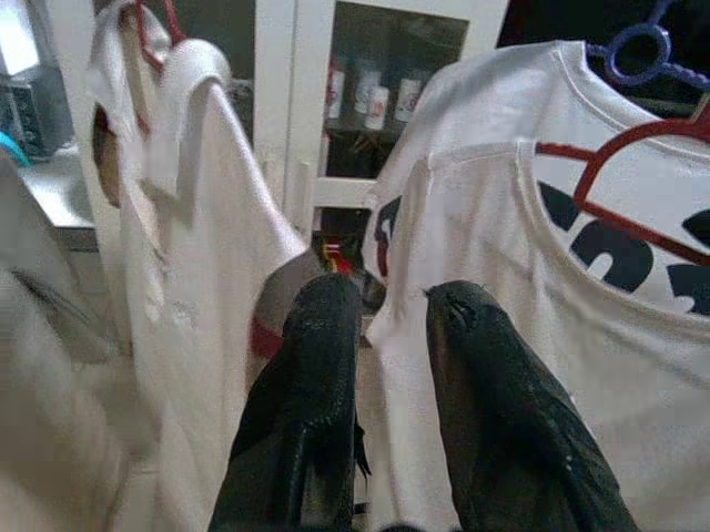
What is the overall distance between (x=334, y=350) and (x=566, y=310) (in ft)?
0.897

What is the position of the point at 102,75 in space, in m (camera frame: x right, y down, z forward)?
(-0.185, -0.139, 0.322)

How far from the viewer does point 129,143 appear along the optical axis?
1.066 ft

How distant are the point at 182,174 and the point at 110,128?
117mm

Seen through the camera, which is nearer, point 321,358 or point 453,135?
point 321,358

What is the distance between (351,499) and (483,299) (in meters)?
0.041

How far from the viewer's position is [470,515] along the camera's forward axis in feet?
0.236

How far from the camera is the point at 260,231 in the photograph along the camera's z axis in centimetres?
23.1

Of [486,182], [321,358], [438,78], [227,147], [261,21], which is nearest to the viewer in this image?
[321,358]

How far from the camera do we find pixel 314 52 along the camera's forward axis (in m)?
0.754

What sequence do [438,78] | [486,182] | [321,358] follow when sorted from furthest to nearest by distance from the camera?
[438,78], [486,182], [321,358]

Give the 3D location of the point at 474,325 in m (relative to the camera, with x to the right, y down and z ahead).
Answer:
(0.020, 0.010, 0.077)

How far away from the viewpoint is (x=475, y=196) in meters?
0.324

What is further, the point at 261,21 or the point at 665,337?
the point at 261,21

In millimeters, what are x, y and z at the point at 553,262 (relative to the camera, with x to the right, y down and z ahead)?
(130, -4, 301)

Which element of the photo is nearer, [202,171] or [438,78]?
[202,171]

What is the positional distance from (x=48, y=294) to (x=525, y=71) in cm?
49.4

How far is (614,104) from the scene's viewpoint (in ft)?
1.151

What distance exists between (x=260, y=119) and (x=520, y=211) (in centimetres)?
61.0

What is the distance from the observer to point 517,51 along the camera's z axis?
1.215 ft

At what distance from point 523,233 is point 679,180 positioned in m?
0.139

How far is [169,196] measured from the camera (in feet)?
0.953

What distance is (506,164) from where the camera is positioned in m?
0.303
